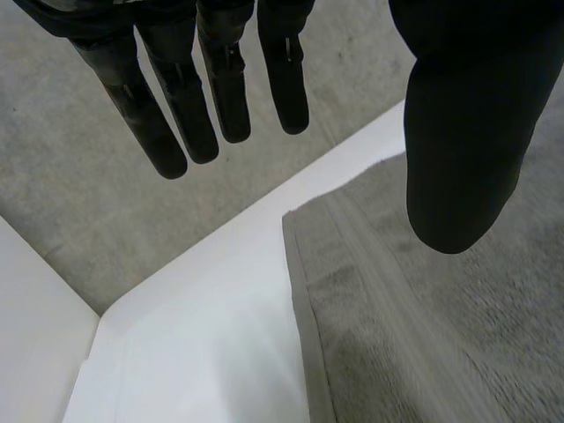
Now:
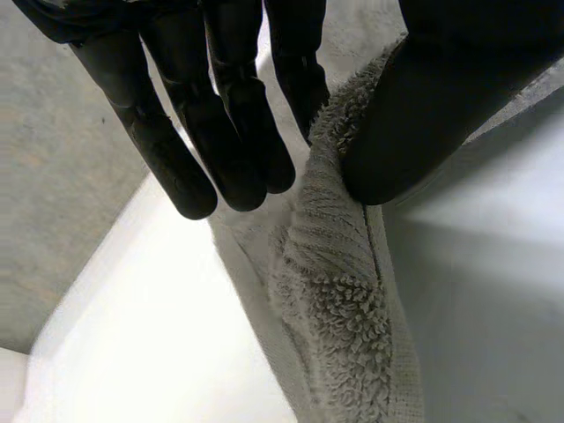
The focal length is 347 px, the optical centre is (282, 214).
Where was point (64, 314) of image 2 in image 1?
[141, 296]
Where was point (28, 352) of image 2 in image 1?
[101, 315]
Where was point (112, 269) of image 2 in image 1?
[194, 278]
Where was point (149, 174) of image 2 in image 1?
[243, 210]
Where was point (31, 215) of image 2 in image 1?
[148, 211]
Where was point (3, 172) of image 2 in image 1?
[145, 174]
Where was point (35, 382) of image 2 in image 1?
[105, 341]
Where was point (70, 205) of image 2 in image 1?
[177, 214]
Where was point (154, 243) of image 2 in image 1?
[238, 273]
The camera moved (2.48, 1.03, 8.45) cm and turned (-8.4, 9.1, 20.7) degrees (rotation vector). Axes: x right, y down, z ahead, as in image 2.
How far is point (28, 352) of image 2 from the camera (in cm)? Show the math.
In image 1: (101, 315)
Lens distortion: small
With the camera's turn undone = (101, 315) rotated by (8.4, -9.1, -20.7) degrees = (78, 338)
Shift in x = 78 - 28 = 50 px
Pixels from centre = 78 - 282 = -204 px
Depth = (focal length * move right - pixels from centre * move ahead) / shift = (347 * 2.48 - (-204) * 8.45) / 50 = (860.56 - (-1723.8)) / 50 = 2584.36 / 50 = 51.7 cm
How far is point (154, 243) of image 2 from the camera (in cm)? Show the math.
In image 1: (238, 273)
Lens distortion: small
With the camera's turn undone = (238, 273) rotated by (8.4, -9.1, -20.7) degrees = (198, 245)
Shift in x = 198 - 154 = 44 px
Pixels from centre = 198 - 282 = -84 px
Depth = (focal length * move right - pixels from centre * move ahead) / shift = (347 * 2.48 - (-84) * 8.45) / 44 = (860.56 - (-709.8)) / 44 = 1570.36 / 44 = 35.7 cm
